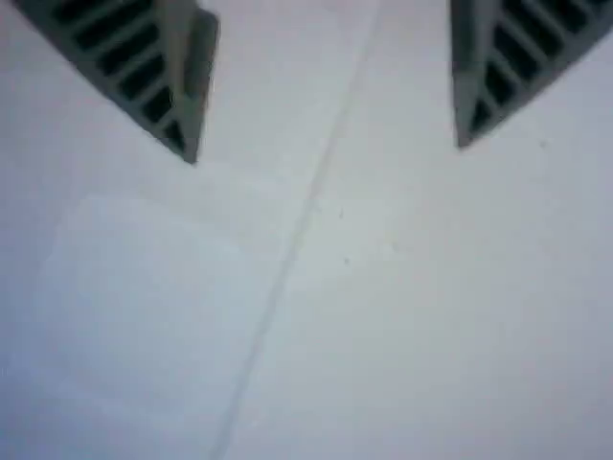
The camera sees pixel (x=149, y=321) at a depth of 26 cm.
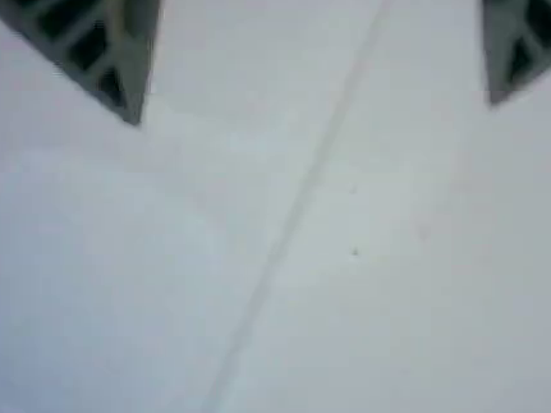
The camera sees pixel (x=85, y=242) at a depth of 26 cm.
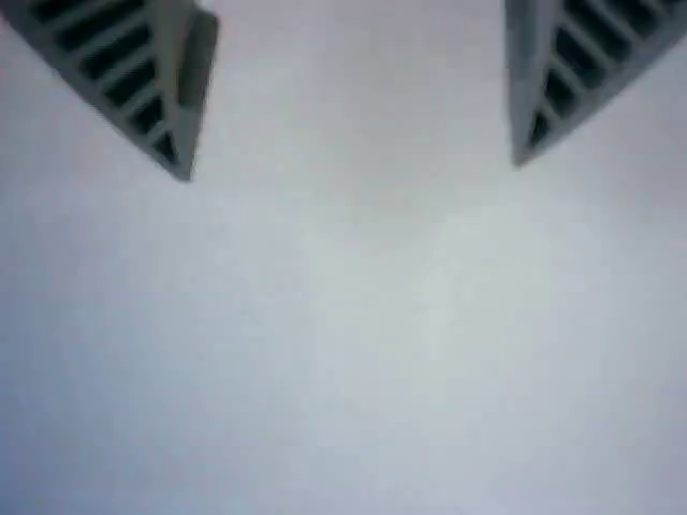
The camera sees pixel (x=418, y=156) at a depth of 19 cm.
